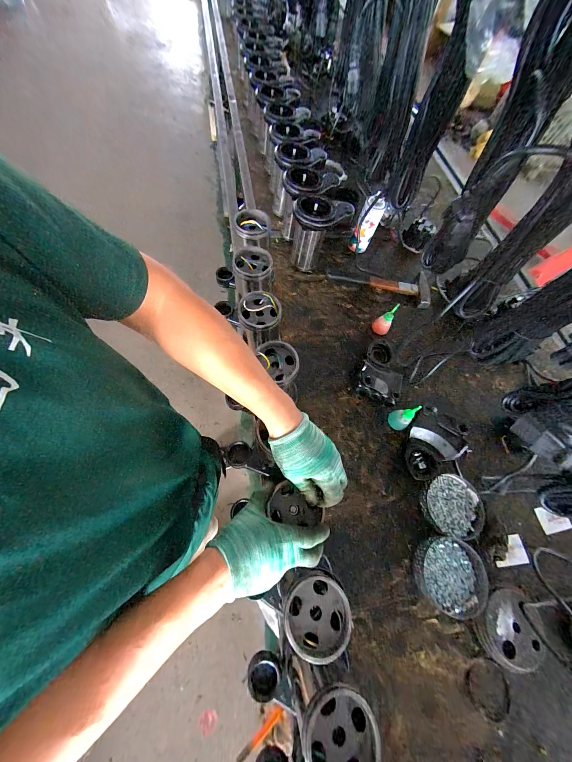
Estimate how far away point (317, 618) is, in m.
0.350
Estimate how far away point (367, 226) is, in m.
0.847
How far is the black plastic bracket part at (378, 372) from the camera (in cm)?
70.5
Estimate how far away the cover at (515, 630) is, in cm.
51.8
